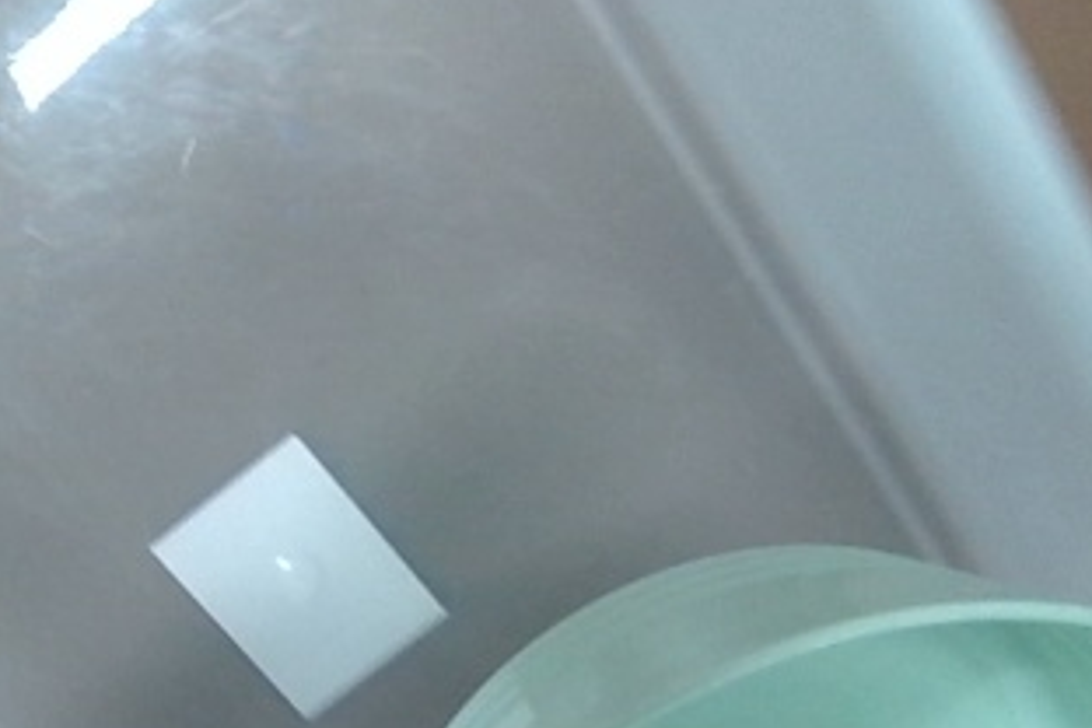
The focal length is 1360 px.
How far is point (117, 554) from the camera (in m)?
0.25
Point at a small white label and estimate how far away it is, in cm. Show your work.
Location: (295, 572)
Edge pixels: (221, 489), (375, 671)
Span in the image = √((375 - 221)² + (671 - 489)²) = 238 px
Actual span ≈ 4.7 cm
Depth = focal length × actual span / span in the image = 1360 × 4.7 / 238 = 26.9 cm
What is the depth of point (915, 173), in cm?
24.8
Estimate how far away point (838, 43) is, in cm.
24.0
